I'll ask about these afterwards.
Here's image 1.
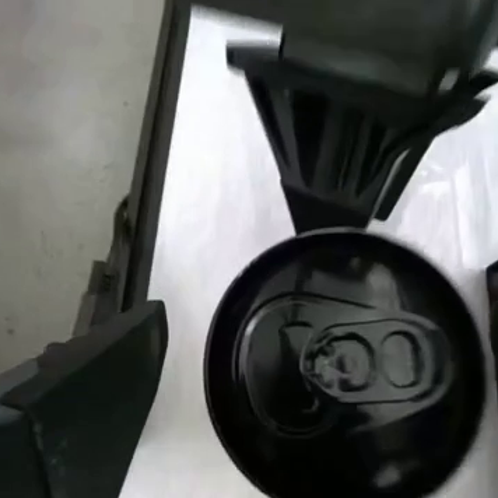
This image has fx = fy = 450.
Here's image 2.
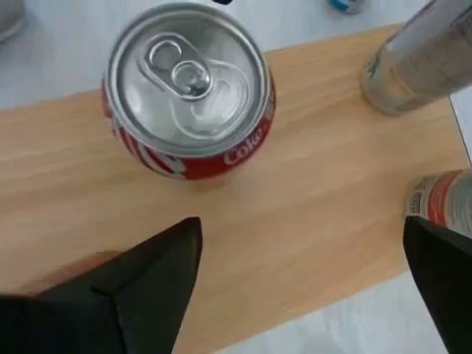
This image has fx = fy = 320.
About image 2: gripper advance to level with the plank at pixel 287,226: 4.4 in
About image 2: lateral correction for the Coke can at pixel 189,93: 1.6 in left
